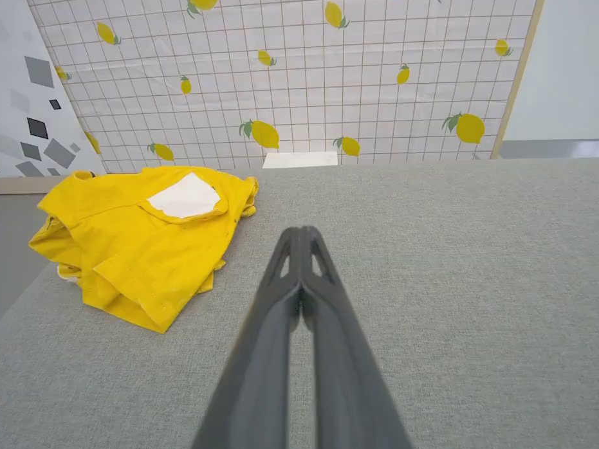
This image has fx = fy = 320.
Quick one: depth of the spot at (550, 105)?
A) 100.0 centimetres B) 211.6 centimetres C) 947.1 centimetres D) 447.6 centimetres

A

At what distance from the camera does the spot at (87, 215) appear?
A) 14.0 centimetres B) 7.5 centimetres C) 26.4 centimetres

C

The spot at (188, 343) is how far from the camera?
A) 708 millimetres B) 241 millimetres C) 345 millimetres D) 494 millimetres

B

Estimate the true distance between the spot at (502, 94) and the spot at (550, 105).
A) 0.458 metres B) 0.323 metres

B

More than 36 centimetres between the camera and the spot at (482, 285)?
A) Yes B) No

B

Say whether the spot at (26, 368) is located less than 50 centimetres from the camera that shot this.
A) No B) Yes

B

